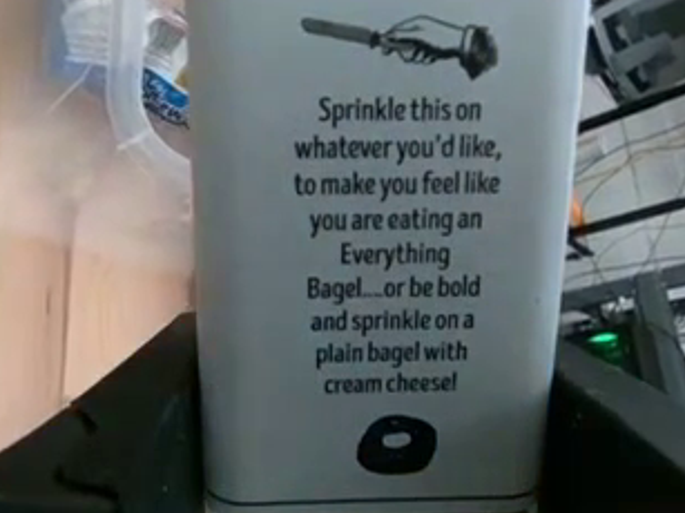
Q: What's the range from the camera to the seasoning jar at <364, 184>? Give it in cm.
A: It's roughly 7.6 cm from the lens.
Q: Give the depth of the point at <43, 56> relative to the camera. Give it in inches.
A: Roughly 16.3 in.
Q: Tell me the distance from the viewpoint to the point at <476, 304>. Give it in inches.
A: The depth is 3.2 in.
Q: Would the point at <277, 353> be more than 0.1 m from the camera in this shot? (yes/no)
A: no
